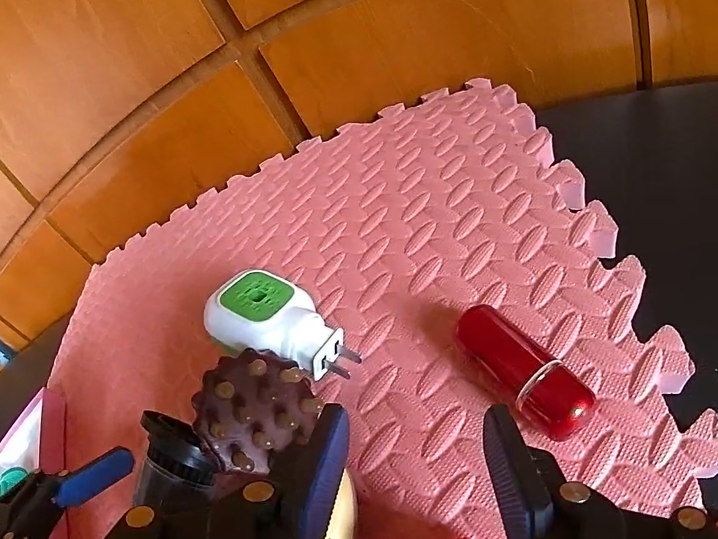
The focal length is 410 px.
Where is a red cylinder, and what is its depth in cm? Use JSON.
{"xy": [543, 388], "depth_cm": 14.8}
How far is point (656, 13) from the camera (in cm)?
28.6
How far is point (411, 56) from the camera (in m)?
0.33
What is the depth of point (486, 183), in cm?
26.1
